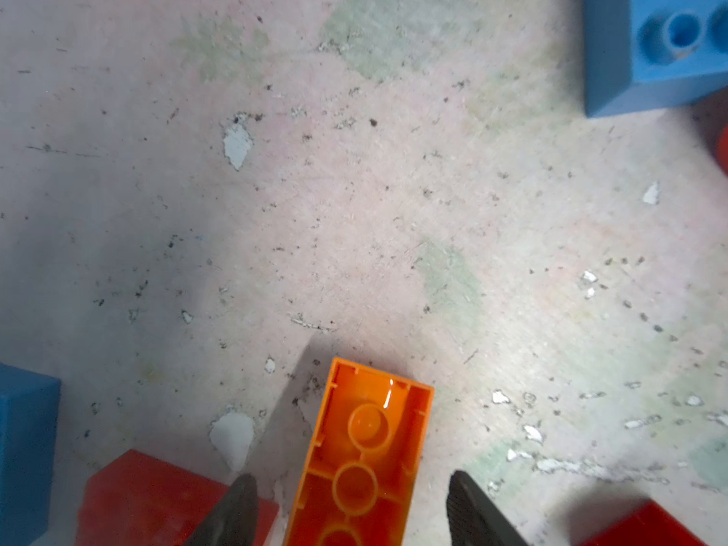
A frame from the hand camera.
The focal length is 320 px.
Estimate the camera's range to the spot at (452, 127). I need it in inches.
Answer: Approximately 4.2 inches.
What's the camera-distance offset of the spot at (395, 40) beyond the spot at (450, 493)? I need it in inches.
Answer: Approximately 0.8 inches.
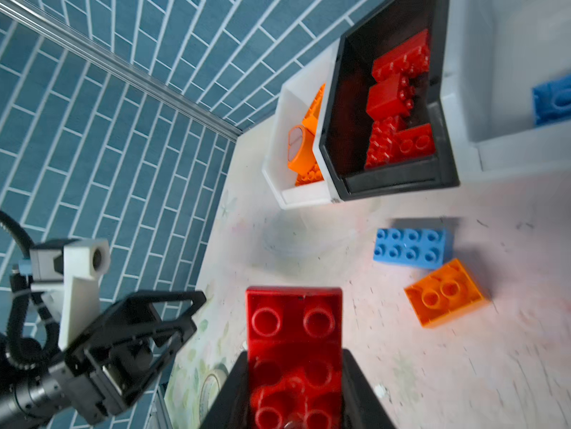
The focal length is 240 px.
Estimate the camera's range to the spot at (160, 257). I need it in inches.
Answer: Approximately 26.4 inches.
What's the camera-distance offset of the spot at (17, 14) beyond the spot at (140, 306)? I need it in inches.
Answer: Approximately 12.2 inches.
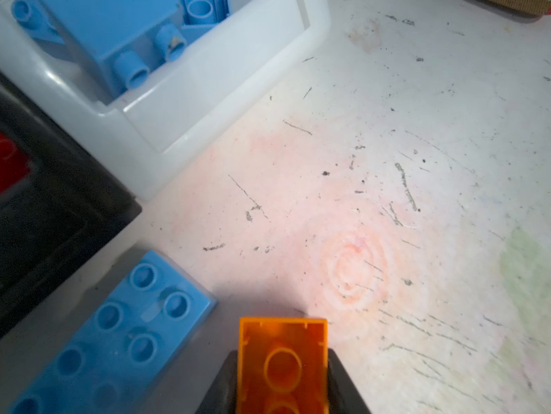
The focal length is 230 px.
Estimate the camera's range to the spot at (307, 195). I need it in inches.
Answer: Approximately 4.7 inches.
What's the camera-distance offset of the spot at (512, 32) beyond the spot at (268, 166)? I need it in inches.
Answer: Approximately 1.8 inches.
